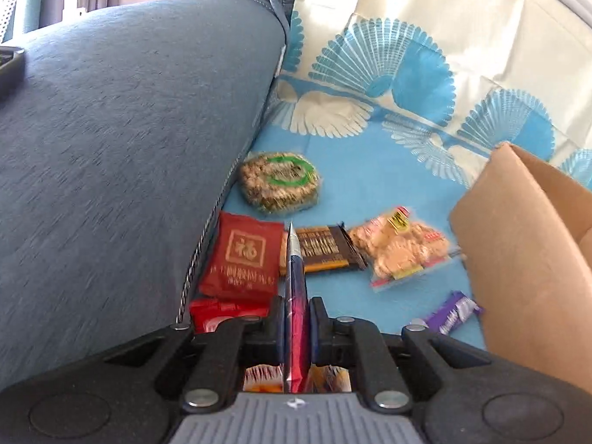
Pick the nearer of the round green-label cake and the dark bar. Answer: the dark bar
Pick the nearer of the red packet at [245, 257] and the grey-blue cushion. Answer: the grey-blue cushion
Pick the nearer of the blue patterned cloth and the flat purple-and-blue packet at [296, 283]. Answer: the flat purple-and-blue packet
